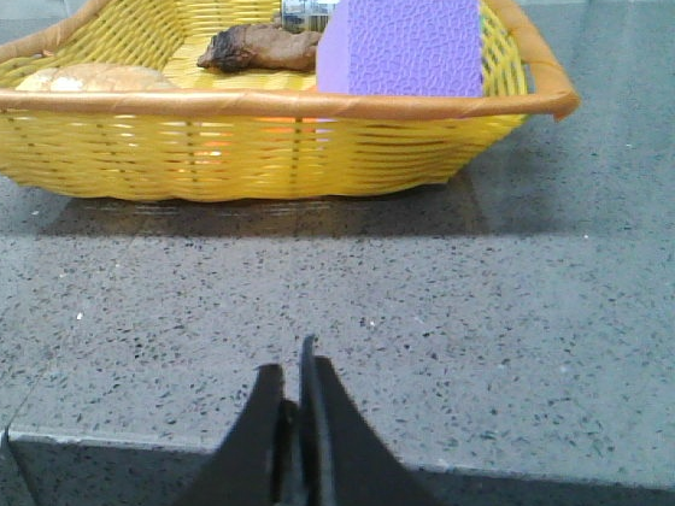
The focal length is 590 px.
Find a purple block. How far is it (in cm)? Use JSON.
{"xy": [392, 41], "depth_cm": 25.4}
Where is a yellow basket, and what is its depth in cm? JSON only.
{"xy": [221, 137], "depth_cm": 24.9}
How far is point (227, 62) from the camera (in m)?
0.46
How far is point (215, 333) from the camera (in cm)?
22.4
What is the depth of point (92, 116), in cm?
24.3
